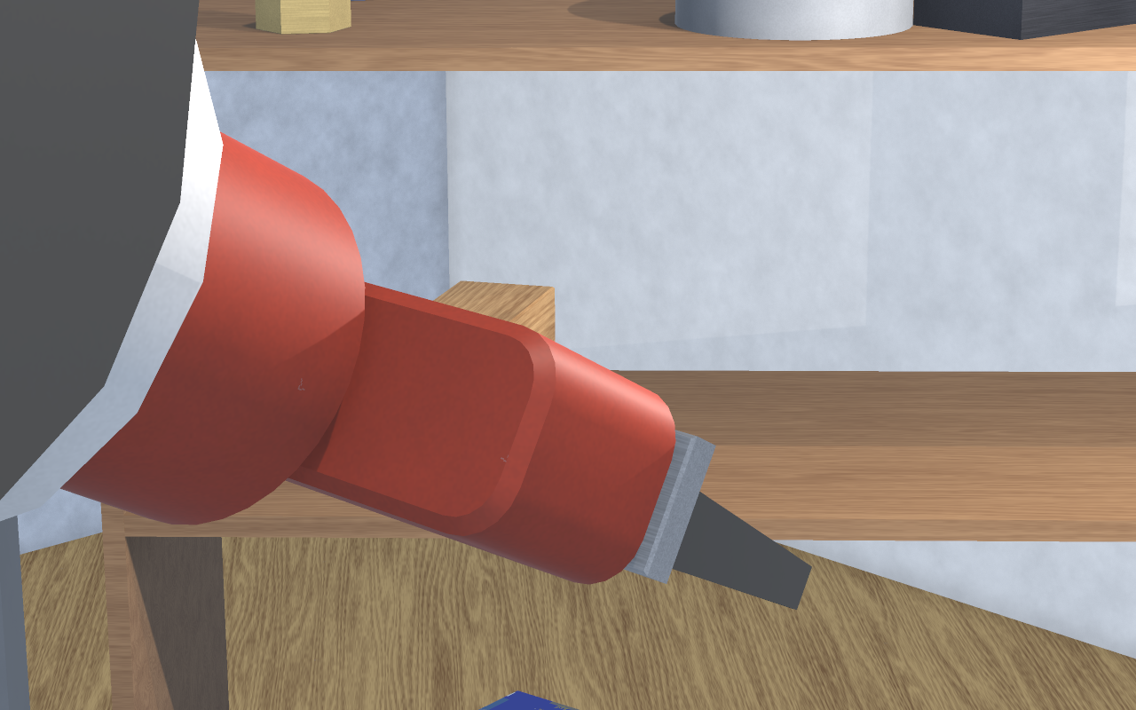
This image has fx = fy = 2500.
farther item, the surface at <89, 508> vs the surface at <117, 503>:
The surface at <89, 508>.
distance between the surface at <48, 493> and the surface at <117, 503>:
38 mm.
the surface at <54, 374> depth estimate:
255 mm.
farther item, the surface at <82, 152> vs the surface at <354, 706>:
The surface at <354, 706>.
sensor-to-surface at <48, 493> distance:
288 mm.
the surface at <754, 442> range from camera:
1277 mm.
